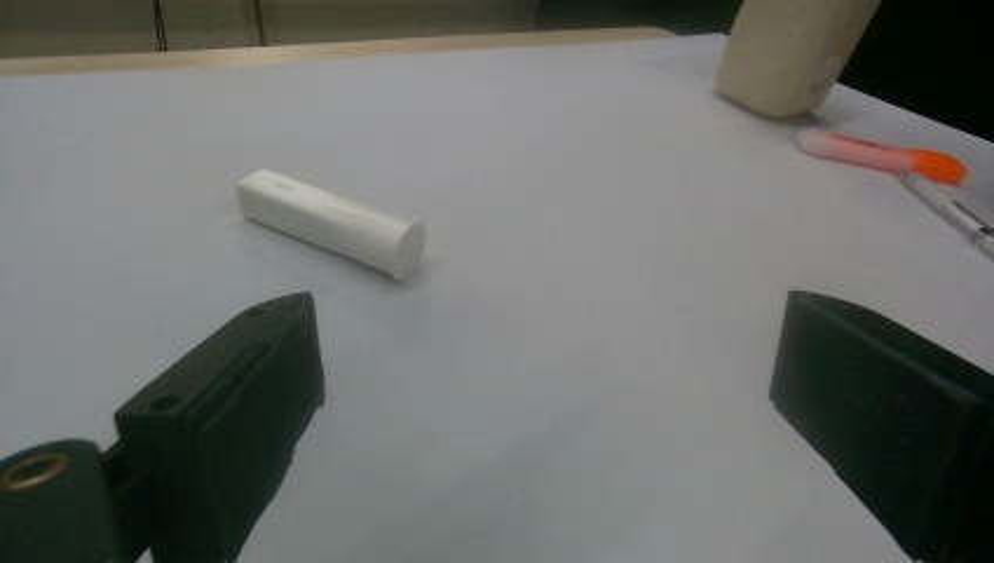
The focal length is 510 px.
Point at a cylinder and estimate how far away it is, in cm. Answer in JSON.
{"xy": [331, 221], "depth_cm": 21.8}
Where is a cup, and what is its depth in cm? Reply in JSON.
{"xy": [793, 55], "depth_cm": 40.2}
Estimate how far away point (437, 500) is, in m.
0.152
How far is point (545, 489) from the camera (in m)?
0.160
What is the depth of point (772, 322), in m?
0.236
